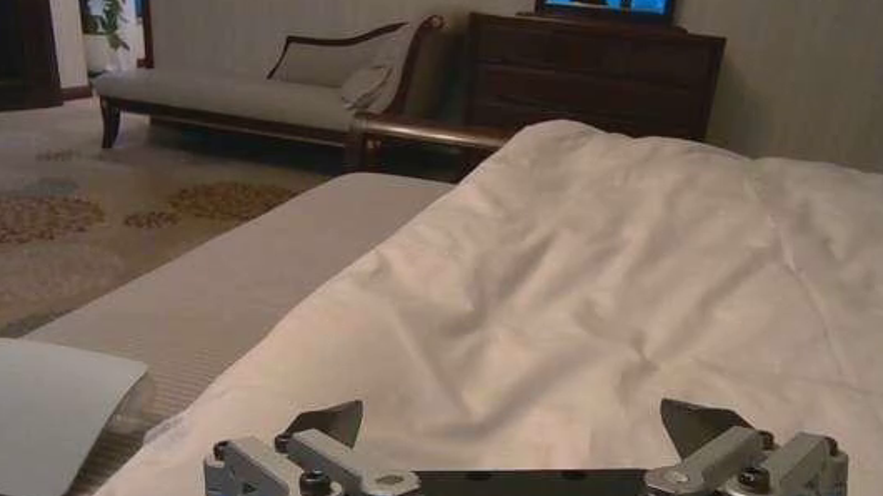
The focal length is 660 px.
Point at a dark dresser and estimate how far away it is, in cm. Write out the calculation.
Location: (620, 79)
Endpoints: (468, 71), (714, 83)
Span in pixels = √((714 − 468)² + (83 − 71)²) = 246 px
Physical span ≈ 110.7 cm
Distance from the camera = focal length × physical span / span in pixels = 660 × 110.7 / 246 = 297.0 cm
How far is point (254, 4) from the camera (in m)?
3.626
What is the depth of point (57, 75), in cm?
405.9
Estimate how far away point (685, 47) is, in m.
2.853
